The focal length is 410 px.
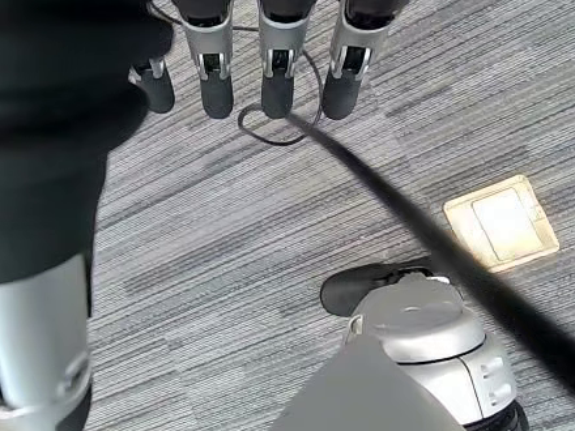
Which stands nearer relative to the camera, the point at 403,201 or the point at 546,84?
the point at 403,201

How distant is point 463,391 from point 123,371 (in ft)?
1.81

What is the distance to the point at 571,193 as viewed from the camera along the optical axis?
561 millimetres

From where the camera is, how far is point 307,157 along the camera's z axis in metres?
0.59

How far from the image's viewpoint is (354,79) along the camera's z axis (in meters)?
0.16

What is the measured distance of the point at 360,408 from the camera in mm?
170

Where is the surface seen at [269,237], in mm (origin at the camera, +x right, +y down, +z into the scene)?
(-26, 31, 605)

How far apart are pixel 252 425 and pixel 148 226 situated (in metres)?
0.34

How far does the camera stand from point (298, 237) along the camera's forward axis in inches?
23.54

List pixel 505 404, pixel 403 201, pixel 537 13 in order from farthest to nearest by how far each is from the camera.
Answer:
pixel 537 13 → pixel 505 404 → pixel 403 201

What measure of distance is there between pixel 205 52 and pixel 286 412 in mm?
150

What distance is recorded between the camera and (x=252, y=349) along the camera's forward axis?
62.3 centimetres

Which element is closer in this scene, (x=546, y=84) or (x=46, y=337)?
(x=46, y=337)

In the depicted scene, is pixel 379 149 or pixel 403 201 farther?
pixel 379 149

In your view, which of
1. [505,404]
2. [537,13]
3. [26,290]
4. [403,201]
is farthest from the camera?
[537,13]

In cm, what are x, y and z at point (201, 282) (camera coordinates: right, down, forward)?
(-13.2, 10.3, 62.7)

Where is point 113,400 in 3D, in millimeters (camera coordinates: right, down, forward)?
(-292, 309, 675)

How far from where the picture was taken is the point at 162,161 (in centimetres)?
62.1

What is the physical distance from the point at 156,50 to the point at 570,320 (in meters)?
0.65

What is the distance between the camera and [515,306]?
0.09 metres

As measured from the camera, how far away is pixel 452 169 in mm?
573
